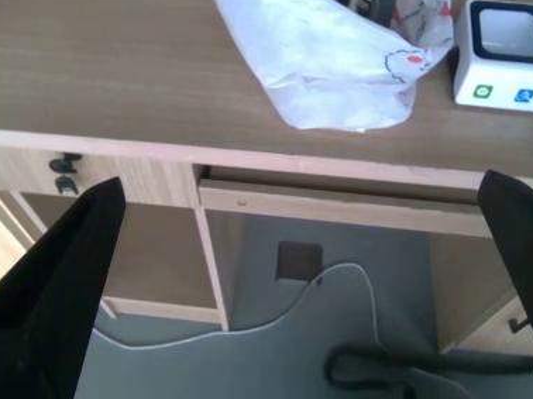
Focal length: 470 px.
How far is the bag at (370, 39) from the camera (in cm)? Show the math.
Real size ≈ 22.8 cm
Opposite edges: (233, 39), (453, 39)
Size in pixels = 453 - 233 = 220 px
Distance = focal length * real size / size in pixels = 470 * 22.8 / 220 = 48.7 cm
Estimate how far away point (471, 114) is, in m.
0.529
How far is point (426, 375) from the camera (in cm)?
105.0
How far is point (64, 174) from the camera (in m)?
0.588
